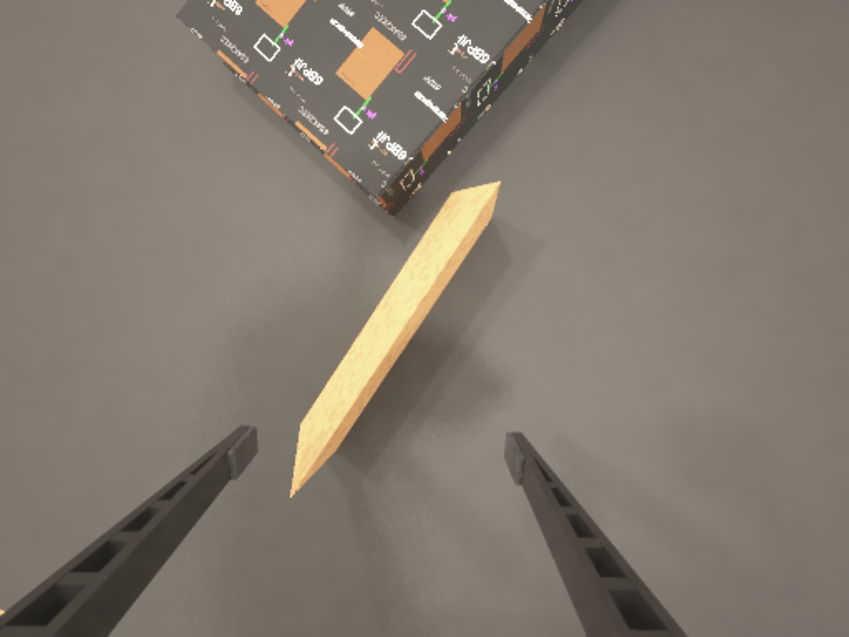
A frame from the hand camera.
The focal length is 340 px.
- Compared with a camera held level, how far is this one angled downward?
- 83 degrees
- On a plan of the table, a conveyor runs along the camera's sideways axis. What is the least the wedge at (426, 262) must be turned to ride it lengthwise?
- 56 degrees
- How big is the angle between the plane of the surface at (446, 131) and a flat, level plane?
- 89 degrees
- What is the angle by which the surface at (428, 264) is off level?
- 63 degrees
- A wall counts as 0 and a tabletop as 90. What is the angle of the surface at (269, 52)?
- 90 degrees
